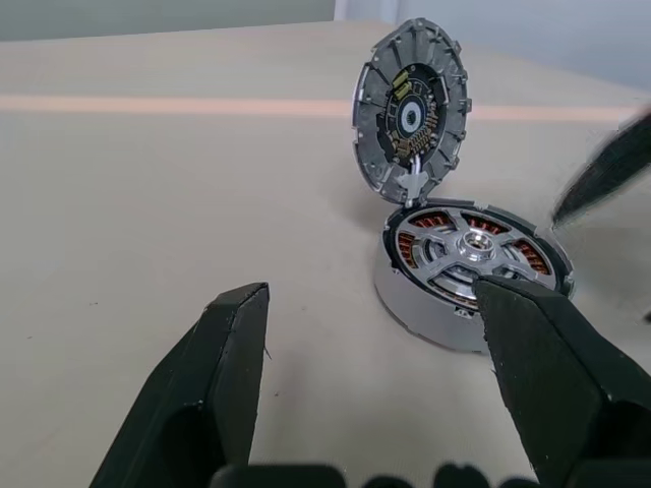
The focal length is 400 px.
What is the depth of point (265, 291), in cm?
10.2
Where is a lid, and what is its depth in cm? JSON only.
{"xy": [412, 104], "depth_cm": 19.4}
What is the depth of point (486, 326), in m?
0.10
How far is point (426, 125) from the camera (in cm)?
20.3
